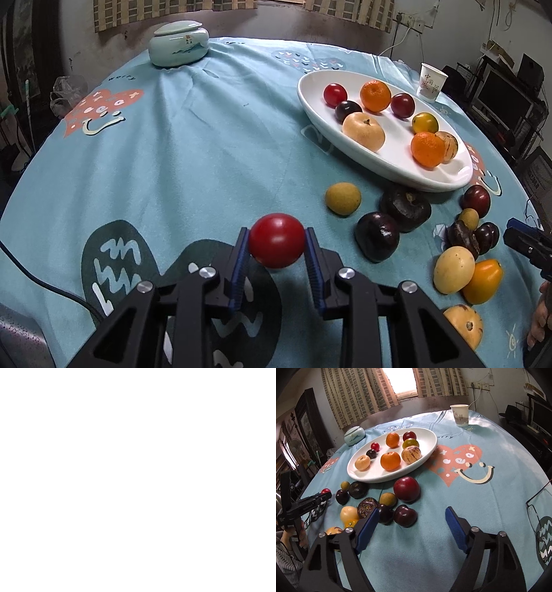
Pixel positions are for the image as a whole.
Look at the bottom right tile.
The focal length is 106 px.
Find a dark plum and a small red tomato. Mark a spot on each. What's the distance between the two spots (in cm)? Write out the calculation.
Dark plum: pixel (405, 517), depth: about 13.4 cm
Small red tomato: pixel (375, 446), depth: about 31.5 cm
Offset across the image: about 19.3 cm
Depth offset = 31.5 - 13.4 = 18.1 cm
Total distance = sqrt(offset across the image^2 + depth offset^2) = sqrt(19.3^2 + 18.1^2) = 26.5 cm
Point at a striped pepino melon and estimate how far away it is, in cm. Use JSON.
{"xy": [411, 453], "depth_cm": 20.6}
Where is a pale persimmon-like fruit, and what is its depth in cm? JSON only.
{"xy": [362, 462], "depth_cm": 25.1}
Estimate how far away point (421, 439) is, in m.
0.300
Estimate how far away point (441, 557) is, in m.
0.099
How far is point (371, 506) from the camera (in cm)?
16.0
